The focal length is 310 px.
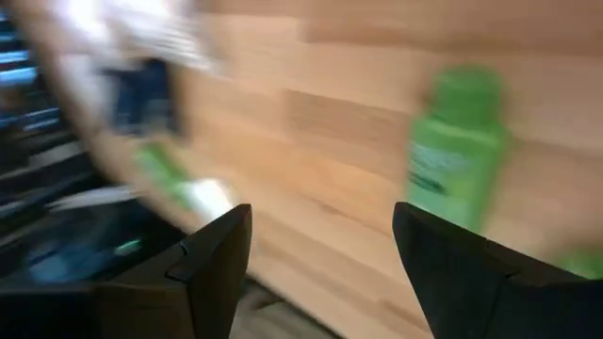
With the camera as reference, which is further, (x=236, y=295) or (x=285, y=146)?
(x=285, y=146)

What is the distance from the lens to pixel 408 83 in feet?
0.480

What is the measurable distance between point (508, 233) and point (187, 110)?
0.265m

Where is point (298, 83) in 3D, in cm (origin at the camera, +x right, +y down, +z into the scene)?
(0.0, -5.2, 18.9)

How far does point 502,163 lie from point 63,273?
90.2 cm

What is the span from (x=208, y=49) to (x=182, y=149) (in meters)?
0.150

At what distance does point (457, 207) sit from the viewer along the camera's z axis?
14.5 centimetres

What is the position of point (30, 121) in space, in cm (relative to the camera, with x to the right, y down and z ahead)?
(-49.0, -8.5, 55.7)

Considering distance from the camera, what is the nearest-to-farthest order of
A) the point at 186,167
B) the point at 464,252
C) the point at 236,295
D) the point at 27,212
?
1. the point at 464,252
2. the point at 236,295
3. the point at 186,167
4. the point at 27,212

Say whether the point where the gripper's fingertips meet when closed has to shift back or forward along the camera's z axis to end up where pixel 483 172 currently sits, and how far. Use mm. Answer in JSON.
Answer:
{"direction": "forward", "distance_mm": 26}

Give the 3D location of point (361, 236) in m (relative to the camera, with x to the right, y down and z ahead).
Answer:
(0.046, 0.050, 0.227)

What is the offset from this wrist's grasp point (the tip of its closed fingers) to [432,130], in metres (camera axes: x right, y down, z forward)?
(0.049, -0.036, 0.029)

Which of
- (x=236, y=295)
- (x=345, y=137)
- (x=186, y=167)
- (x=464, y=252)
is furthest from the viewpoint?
(x=186, y=167)

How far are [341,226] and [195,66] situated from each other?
16.8 centimetres

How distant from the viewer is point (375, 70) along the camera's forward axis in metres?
0.154

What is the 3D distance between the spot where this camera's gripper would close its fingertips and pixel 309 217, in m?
0.147

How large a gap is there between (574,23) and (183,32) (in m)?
0.212

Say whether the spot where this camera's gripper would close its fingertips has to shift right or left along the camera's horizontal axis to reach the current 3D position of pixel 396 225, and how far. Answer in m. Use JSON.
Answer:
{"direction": "right", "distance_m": 0.023}

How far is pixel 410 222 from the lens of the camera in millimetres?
94

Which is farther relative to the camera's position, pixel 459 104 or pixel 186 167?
pixel 186 167

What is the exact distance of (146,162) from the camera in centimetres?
43.5

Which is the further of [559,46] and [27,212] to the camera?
[27,212]

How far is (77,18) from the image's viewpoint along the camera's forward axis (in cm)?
29.2

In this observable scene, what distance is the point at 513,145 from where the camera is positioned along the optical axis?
0.432 ft

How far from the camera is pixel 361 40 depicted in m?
0.150

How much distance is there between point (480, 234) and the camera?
163 millimetres

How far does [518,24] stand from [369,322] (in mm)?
258
